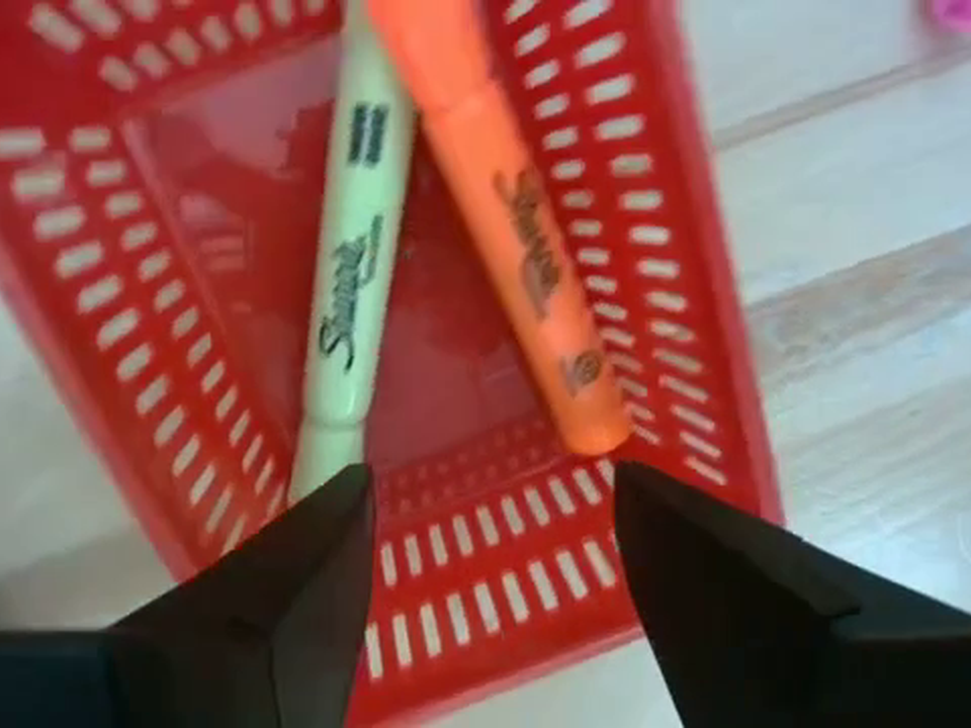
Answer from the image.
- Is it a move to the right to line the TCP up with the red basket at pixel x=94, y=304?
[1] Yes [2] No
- 2
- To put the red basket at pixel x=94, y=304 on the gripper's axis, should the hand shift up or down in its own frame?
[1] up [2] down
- 1
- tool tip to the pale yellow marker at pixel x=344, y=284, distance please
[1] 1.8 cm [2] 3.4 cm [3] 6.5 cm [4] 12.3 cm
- 3
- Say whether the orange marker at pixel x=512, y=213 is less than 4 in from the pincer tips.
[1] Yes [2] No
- 1
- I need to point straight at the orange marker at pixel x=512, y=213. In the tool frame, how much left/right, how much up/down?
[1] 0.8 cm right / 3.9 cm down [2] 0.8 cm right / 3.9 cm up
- 2
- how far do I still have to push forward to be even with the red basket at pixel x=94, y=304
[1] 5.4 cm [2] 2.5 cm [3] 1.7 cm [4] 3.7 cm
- 4
